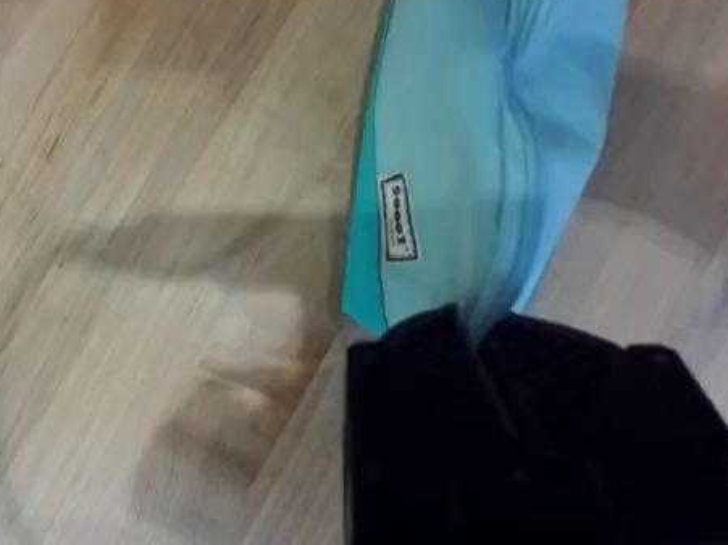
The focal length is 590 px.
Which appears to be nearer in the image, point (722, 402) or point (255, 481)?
point (255, 481)

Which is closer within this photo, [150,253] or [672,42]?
[150,253]

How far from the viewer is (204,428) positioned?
0.249 m

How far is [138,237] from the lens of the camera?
24.9 cm

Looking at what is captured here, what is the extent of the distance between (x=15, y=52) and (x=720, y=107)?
1.067 feet

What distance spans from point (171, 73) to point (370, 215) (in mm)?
108

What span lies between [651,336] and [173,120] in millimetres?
240

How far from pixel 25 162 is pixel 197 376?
0.117 meters

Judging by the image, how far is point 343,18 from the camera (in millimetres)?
266

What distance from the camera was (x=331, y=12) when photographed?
0.266m

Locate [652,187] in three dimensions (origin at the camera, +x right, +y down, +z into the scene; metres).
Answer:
(0.136, -0.040, 0.286)

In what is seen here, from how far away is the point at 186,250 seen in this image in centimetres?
25.2

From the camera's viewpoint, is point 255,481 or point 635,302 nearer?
point 255,481

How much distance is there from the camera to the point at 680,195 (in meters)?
0.288

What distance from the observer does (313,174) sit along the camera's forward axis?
0.857 ft

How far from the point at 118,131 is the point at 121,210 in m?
0.034

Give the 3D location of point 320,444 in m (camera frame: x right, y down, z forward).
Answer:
(-0.019, 0.075, 0.256)

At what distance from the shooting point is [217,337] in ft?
0.826

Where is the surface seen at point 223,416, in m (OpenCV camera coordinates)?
(-0.061, 0.062, 0.251)

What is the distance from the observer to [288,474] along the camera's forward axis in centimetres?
25.4

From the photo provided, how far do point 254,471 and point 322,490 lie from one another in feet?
0.101
